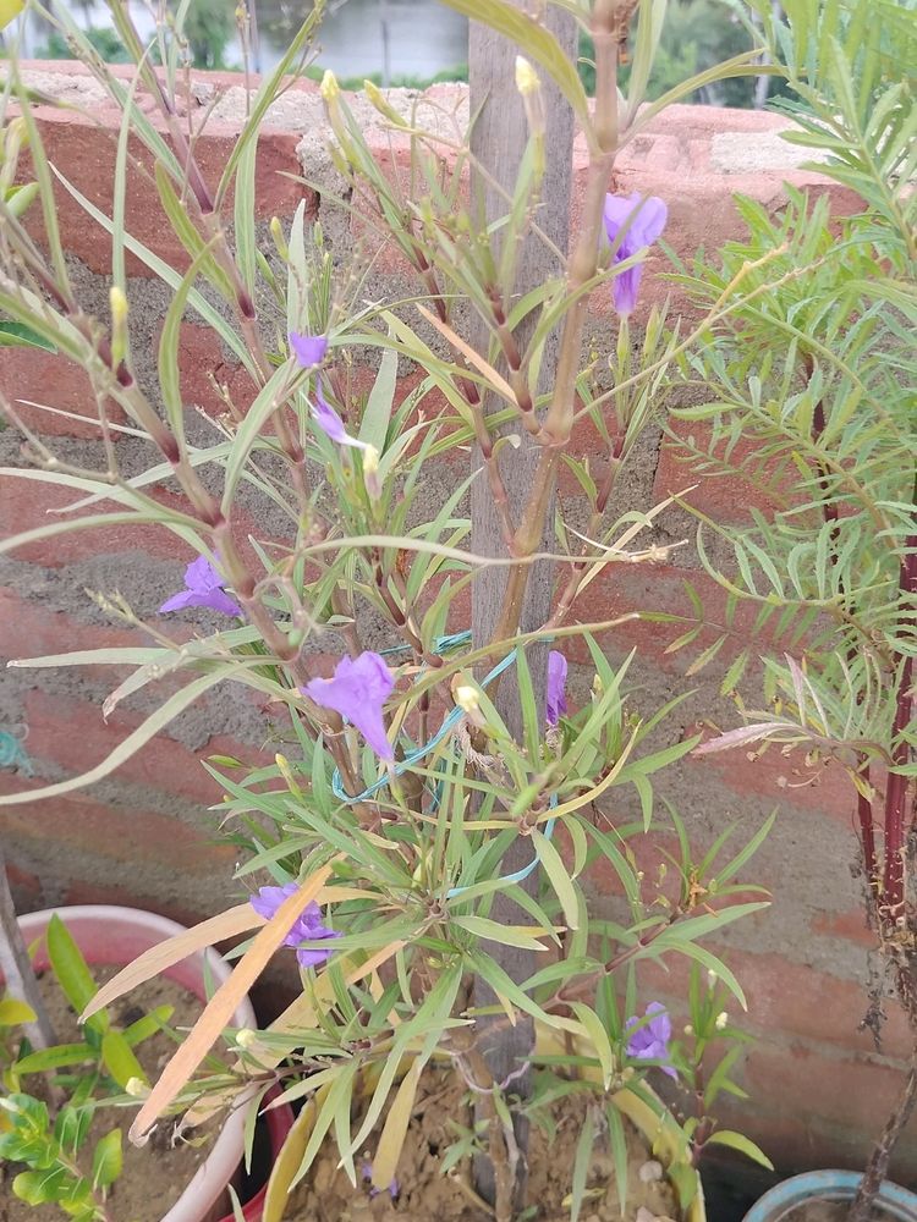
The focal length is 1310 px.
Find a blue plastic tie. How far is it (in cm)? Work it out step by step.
Location: (437, 741)
Opposite edges: (434, 640), (464, 892)
Apparent span = √((464 − 434)² + (892 − 640)²) = 254 px
Actual span ≈ 15.1 cm
Distance = focal length × actual span / apparent span = 1310 × 15.1 / 254 = 77.9 cm
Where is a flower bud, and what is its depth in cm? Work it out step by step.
Location: (117, 325)
Opposite edges: (116, 285), (116, 368)
Apparent span = 368 − 285 = 83 px
Actual span ≈ 3.6 cm
Distance = focal length × actual span / apparent span = 1310 × 3.6 / 83 = 56.8 cm
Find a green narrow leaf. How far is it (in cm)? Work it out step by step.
Location: (246, 213)
Opposite edges: (248, 295), (256, 130)
Apparent span = √((256 − 248)² + (295 − 130)²) = 165 px
Actual span ≈ 9.0 cm
Distance = focal length × actual span / apparent span = 1310 × 9.0 / 165 = 71.5 cm
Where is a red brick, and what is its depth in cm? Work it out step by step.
Location: (142, 190)
Opposite edges: (25, 177), (308, 190)
Apparent span = √((308 − 25)² + (190 − 177)²) = 283 px
Actual span ≈ 22.2 cm
Distance = focal length × actual span / apparent span = 1310 × 22.2 / 283 = 102.8 cm
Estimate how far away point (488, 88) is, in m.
0.69
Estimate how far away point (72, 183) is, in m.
1.05
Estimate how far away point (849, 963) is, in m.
1.26
